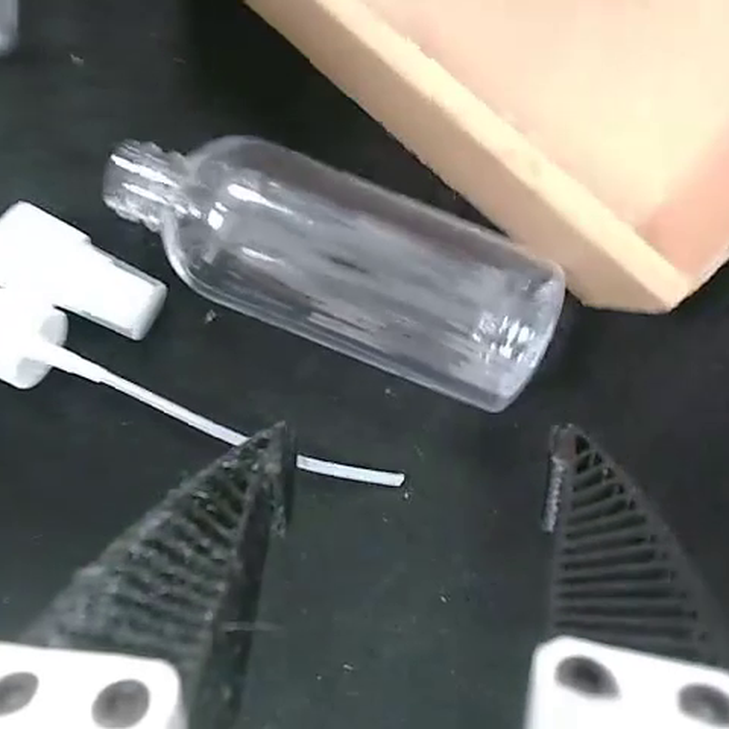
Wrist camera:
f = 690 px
Side to side, the width of the fitted bottle @ (286, 239) is about 41 mm.
Comparing how far the fitted bottle @ (286, 239) and the cardboard box are from the camera, the farther is the cardboard box.
In real life, the fitted bottle @ (286, 239) is about 111 mm long.
